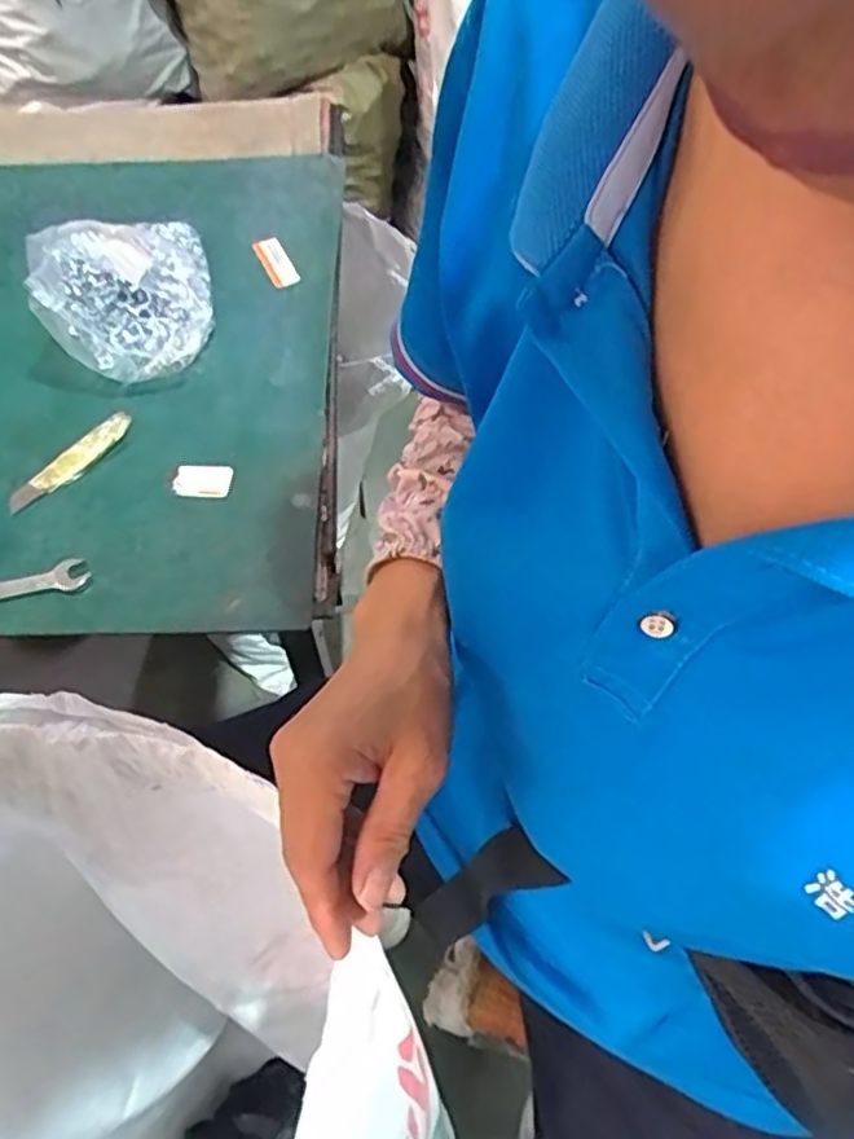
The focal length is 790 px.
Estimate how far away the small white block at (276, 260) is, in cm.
76.9
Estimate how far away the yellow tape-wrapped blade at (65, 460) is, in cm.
63.3
